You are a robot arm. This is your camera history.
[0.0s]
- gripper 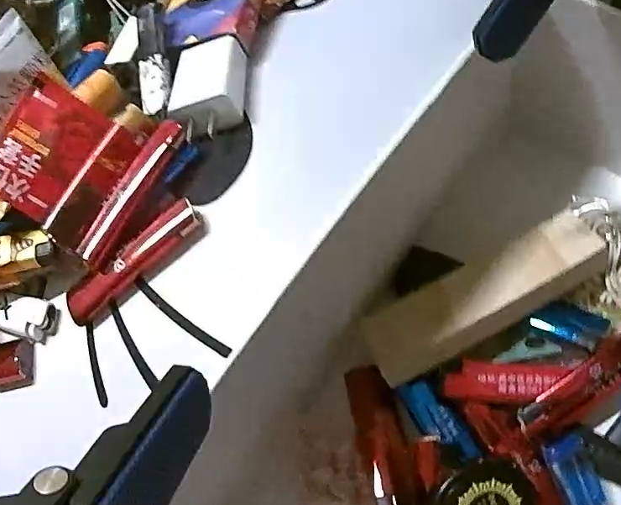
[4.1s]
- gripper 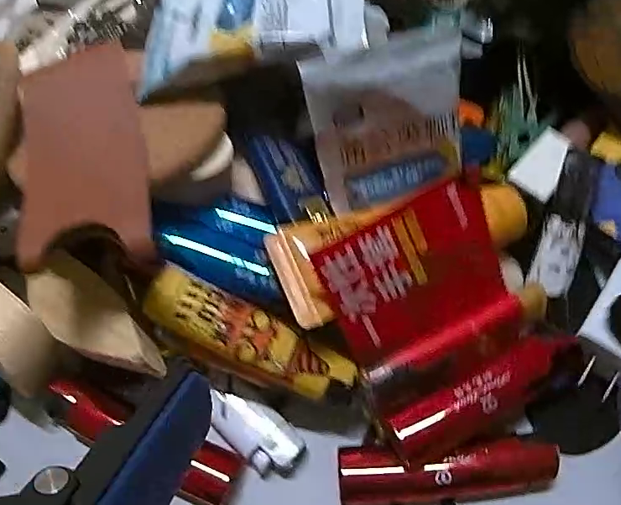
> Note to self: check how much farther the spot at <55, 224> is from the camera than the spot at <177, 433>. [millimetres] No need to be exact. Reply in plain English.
Along the optical axis, the spot at <55, 224> lies beyond the spot at <177, 433> by 48 mm.
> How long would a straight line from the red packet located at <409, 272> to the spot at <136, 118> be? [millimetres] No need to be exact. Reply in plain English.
distance from the red packet located at <409, 272> to the spot at <136, 118> is roughly 108 mm
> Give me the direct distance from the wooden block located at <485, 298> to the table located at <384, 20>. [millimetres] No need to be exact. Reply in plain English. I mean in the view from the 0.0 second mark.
The distance of the wooden block located at <485, 298> from the table located at <384, 20> is about 160 mm.
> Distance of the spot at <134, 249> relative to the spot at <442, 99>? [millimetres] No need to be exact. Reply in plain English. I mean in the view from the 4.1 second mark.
The real-world distance between the spot at <442, 99> and the spot at <134, 249> is approximately 122 mm.
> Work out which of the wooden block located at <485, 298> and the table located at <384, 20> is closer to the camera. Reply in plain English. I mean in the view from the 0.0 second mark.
Weighing the wooden block located at <485, 298> against the table located at <384, 20> for camera distance, the nearer is the wooden block.
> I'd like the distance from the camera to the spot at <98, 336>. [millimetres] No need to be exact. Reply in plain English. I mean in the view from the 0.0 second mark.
From where the picture was taken, the spot at <98, 336> is about 231 mm away.
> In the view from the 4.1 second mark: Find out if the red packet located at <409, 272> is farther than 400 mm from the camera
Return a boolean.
False
